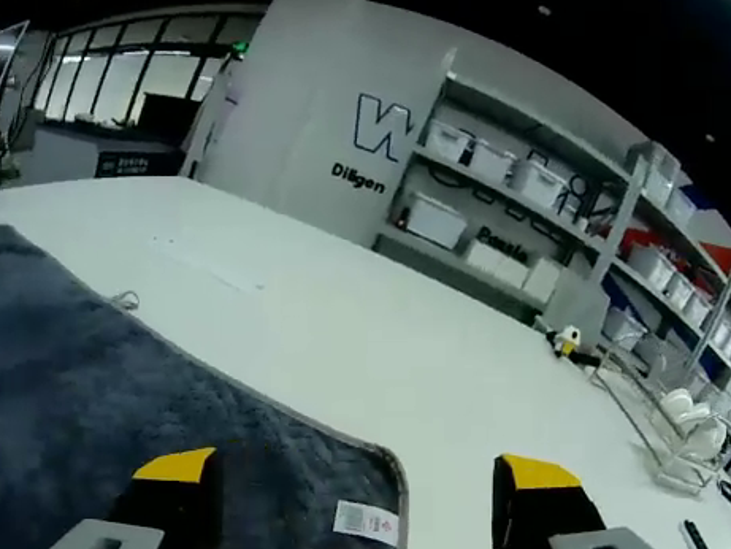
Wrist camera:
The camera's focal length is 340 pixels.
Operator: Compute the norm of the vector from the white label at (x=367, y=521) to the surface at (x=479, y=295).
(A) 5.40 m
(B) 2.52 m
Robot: (B) 2.52 m
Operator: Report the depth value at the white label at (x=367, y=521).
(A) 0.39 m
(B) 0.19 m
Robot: (B) 0.19 m
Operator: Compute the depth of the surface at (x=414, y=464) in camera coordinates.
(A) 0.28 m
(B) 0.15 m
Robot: (A) 0.28 m
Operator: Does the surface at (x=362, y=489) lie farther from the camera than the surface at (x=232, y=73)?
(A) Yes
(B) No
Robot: (B) No
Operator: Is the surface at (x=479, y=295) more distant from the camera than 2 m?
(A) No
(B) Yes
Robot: (B) Yes
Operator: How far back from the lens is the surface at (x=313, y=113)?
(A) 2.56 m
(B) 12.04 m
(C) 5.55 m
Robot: (A) 2.56 m
